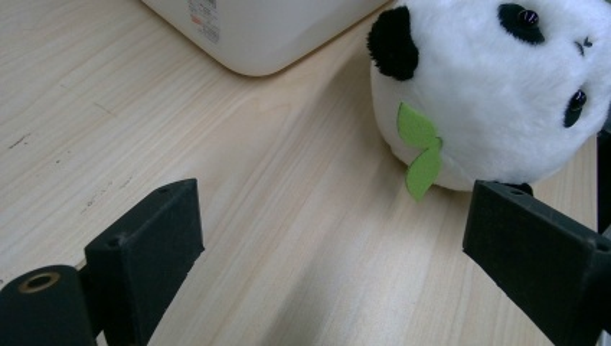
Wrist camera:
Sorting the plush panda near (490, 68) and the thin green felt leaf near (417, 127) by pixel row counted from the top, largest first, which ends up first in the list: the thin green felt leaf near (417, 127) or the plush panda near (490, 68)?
the thin green felt leaf
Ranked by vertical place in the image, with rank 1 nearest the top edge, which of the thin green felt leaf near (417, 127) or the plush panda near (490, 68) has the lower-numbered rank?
the plush panda
